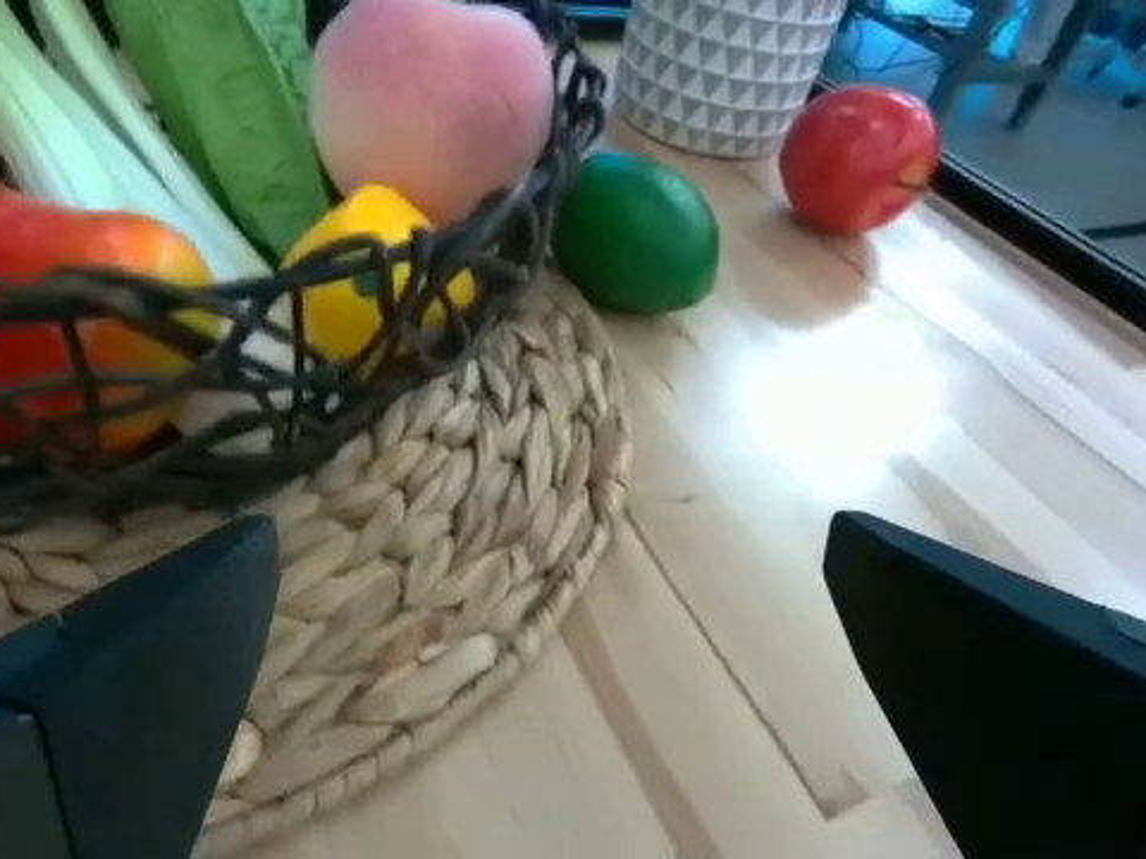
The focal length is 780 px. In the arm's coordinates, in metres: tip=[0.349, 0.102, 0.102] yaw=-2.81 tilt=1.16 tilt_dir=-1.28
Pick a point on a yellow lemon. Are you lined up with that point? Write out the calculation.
Yellow lemon: at (342, 311)
Where the gripper would land if it went straight down: (496, 844)
Offset right in the picture ~ -0.046 m
Offset up in the picture ~ 0.079 m
Picture right, in the arm's axes = (cos(yaw), sin(yaw)) = (cos(-2.81), sin(-2.81)) = (-0.946, -0.326)
Picture up, in the arm's axes = (-sin(yaw), cos(yaw)) = (0.326, -0.946)
Move = offset right * picture right + offset up * picture up = -0.046 * (-0.946, -0.326) + 0.079 * (0.326, -0.946) = (0.069, -0.060) m
Goal = tip + move = (0.349, 0.102) + (0.069, -0.060) = (0.418, 0.042) m
Distance to move = sqrt(0.069**2 + (-0.060)**2) = 0.091 m
Lined up (within 0.02 m)? 0.091 >= 0.02, so no
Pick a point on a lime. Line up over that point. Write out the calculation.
Lime: at (633, 237)
Where the gripper would land if it went straight down: (496, 844)
Offset right in the picture ~ 0.051 m
Offset up in the picture ~ 0.225 m
Picture right, in the arm's axes = (cos(yaw), sin(yaw)) = (cos(-2.81), sin(-2.81)) = (-0.946, -0.326)
Picture up, in the arm's axes = (-sin(yaw), cos(yaw)) = (0.326, -0.946)
Move = offset right * picture right + offset up * picture up = 0.051 * (-0.946, -0.326) + 0.225 * (0.326, -0.946) = (0.025, -0.229) m
Goal = tip + move = (0.349, 0.102) + (0.025, -0.229) = (0.374, -0.127) m
Distance to move = sqrt(0.025**2 + (-0.229)**2) = 0.230 m
Lined up to begin with (within 0.02 m)? 0.230 >= 0.02, so no
